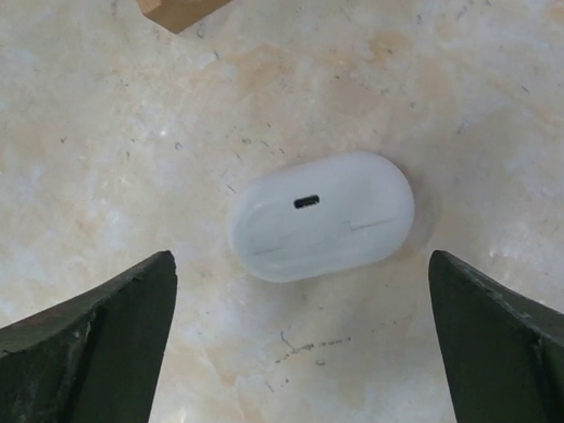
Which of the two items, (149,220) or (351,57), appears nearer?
(351,57)

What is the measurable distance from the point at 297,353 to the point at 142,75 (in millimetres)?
128

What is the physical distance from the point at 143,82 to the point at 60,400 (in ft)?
0.459

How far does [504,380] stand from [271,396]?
121mm

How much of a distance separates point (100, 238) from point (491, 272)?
0.158 m

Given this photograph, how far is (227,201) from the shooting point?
0.189 m

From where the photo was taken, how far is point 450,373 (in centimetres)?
12.5

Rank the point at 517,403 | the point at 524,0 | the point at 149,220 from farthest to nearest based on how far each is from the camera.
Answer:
1. the point at 149,220
2. the point at 524,0
3. the point at 517,403

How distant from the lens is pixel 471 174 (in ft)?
0.544

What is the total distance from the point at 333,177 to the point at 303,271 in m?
0.035

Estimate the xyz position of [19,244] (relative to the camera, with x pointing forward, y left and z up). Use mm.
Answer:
(215, 116, -14)

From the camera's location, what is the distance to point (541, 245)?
162mm

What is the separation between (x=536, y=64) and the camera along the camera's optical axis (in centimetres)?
15.7

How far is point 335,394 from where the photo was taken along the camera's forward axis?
18.7 centimetres

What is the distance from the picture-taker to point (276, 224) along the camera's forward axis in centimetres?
16.5

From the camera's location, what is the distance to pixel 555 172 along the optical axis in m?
0.159

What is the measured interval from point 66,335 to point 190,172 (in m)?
0.112

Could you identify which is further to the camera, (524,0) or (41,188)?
(41,188)

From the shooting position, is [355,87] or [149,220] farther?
[149,220]

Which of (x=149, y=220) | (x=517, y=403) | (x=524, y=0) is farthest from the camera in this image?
(x=149, y=220)

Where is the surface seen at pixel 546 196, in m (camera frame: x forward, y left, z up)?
(0.160, -0.094, 0.005)

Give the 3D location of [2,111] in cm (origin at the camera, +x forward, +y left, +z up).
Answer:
(21.0, 12.1, 4.4)

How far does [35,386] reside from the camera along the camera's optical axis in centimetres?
7.5
